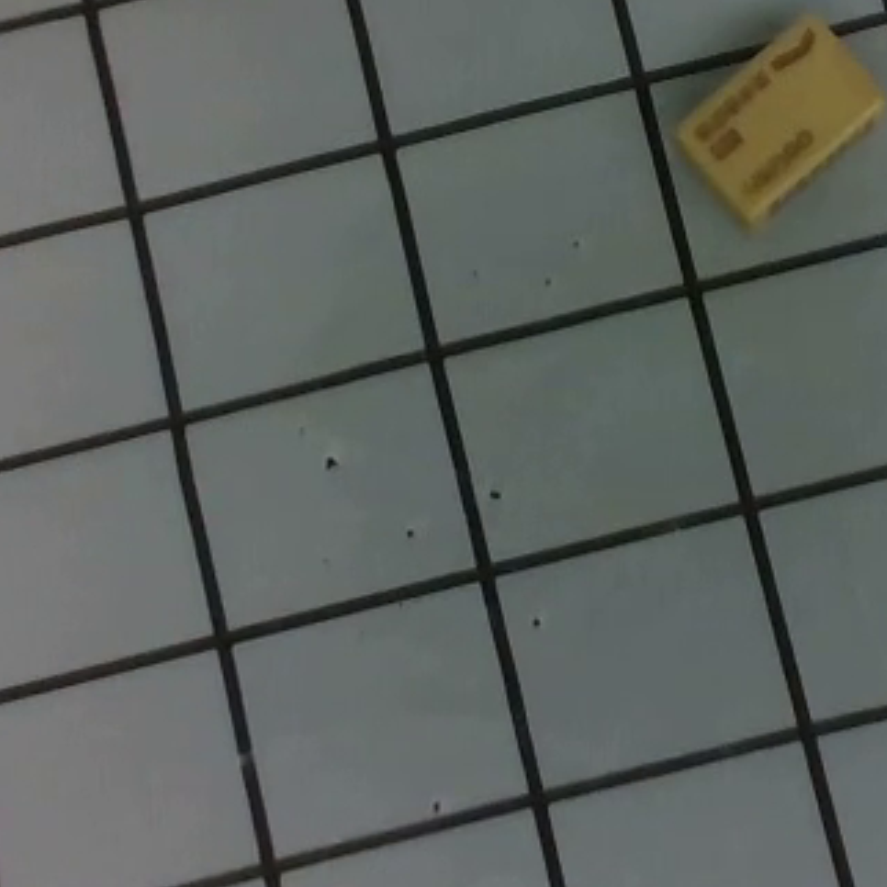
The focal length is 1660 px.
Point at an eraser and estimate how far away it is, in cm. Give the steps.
Location: (805, 97)
Edges: (710, 181), (853, 56)
Size in the image = √((853 − 710)² + (181 − 56)²) = 190 px
True size ≈ 3.6 cm
Depth = focal length × true size ÷ size in the image = 1660 × 3.6 ÷ 190 = 31.5 cm
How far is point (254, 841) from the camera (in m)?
0.31
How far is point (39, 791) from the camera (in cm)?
31.3
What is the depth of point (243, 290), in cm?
32.5
